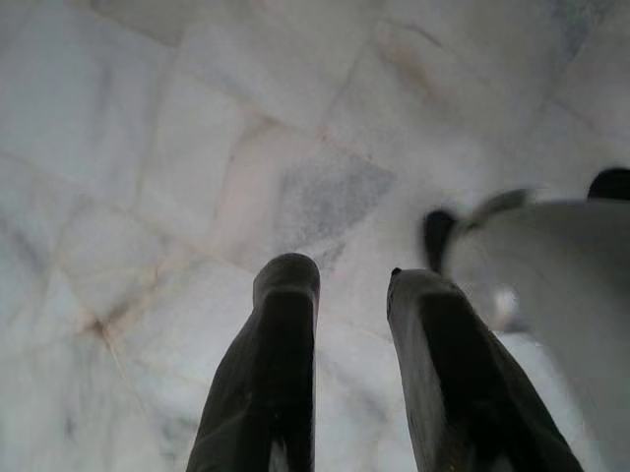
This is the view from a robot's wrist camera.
How far does the camera sit from the spot at pixel (478,78), in inches?

around 23.1 in

please estimate depth for the spot at pixel (38,257)
Use inches.

around 28.8 in

How distant is the spot at pixel (347,341) from the spot at pixel (38,257), in inches?

around 22.9 in

